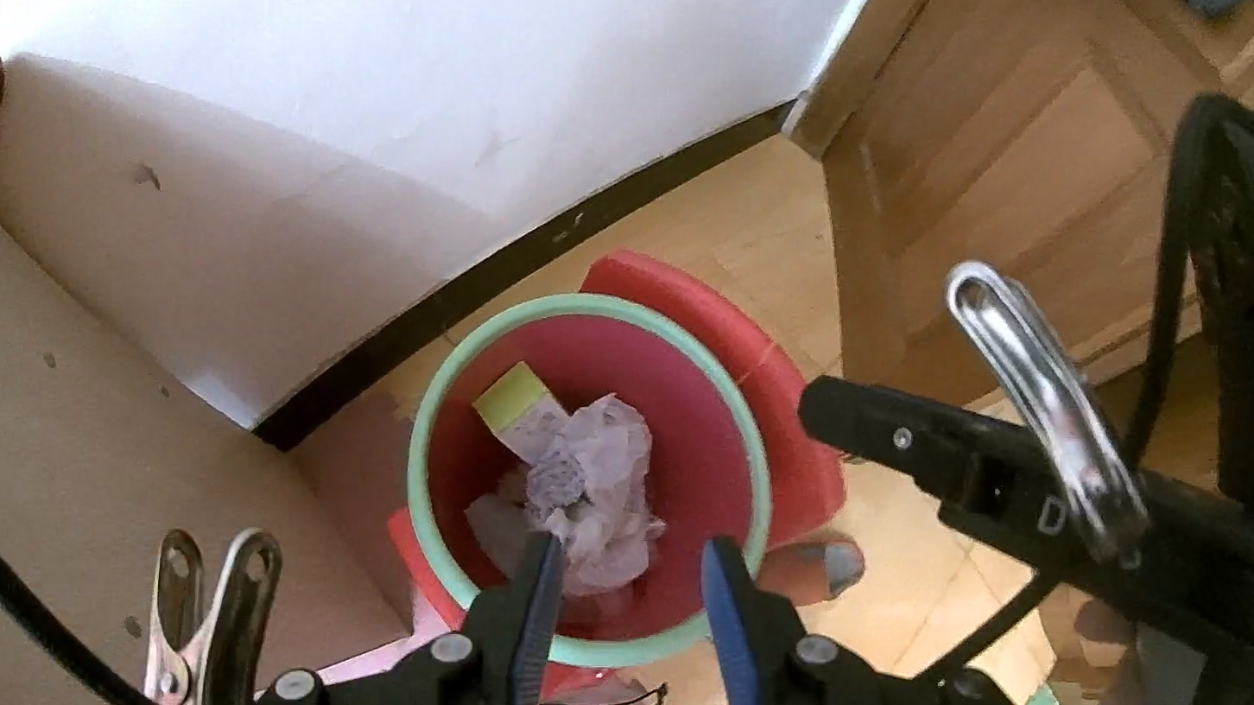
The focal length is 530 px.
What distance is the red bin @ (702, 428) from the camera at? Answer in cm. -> 41.0 cm
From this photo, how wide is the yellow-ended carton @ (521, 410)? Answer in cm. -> 6.3 cm
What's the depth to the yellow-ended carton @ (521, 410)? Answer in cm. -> 36.8 cm
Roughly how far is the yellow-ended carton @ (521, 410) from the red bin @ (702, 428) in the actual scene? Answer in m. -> 0.140 m
